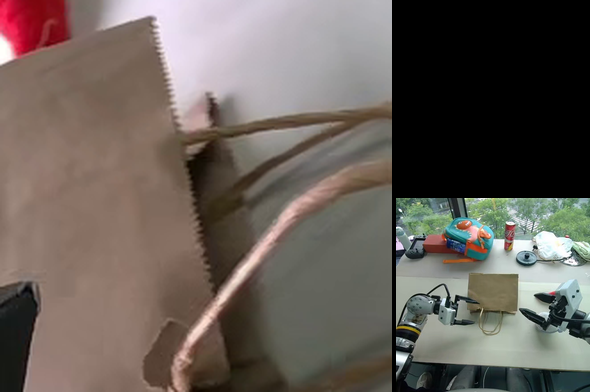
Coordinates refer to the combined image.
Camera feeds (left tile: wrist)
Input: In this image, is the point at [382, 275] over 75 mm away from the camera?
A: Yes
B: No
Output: A
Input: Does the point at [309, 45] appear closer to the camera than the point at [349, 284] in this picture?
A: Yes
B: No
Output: B
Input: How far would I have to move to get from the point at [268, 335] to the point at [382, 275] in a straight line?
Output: 28 mm
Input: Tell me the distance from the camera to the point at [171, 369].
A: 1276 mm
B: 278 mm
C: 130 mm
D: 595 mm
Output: C
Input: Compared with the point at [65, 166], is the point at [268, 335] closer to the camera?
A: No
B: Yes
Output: B
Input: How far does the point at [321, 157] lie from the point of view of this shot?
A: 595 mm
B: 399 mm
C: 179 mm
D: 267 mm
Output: C
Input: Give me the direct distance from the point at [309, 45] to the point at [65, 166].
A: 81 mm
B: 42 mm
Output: A
